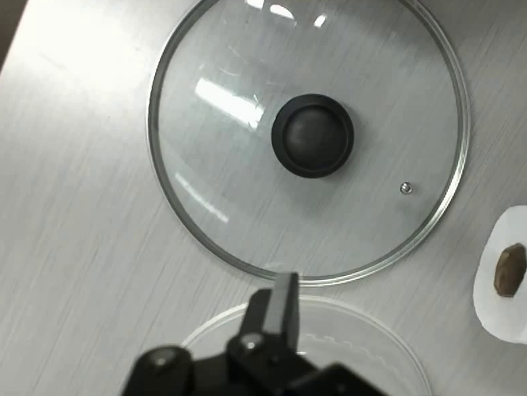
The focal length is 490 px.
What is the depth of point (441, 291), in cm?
43.7
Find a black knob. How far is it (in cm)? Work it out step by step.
Pixel: (313, 125)
Edge pixels: (312, 94), (312, 177)
Size in pixels = 177 - 94 = 83 px
Physical size ≈ 5.8 cm
Depth = focal length × physical size / size in pixels = 490 × 5.8 / 83 = 34.2 cm
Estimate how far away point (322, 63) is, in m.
0.38
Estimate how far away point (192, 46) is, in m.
0.37
